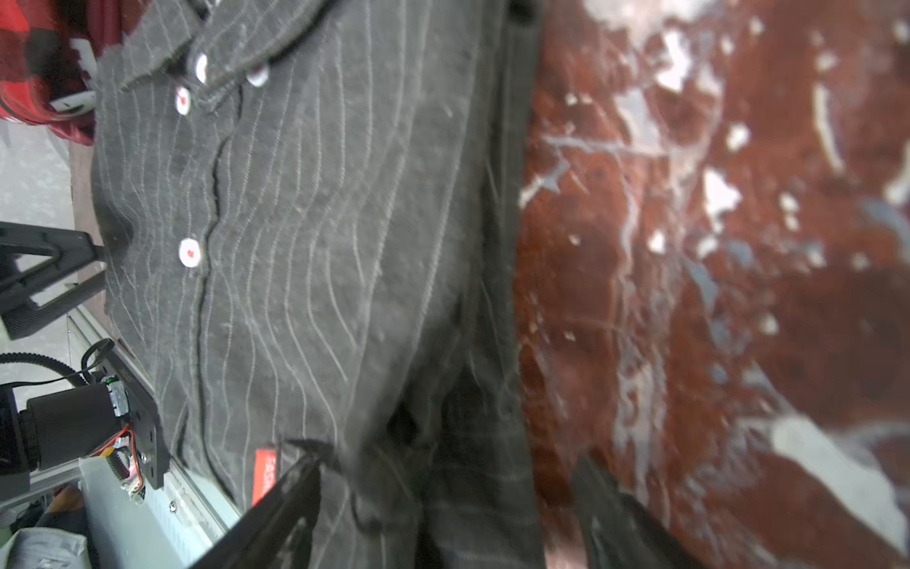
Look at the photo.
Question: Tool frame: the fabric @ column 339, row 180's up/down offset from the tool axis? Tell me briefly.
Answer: 70 mm up in the wrist view.

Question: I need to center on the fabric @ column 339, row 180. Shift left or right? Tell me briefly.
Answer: Left for the fabric @ column 339, row 180.

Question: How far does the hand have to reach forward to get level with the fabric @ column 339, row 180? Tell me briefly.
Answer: Roughly 44 mm ahead of the tips.

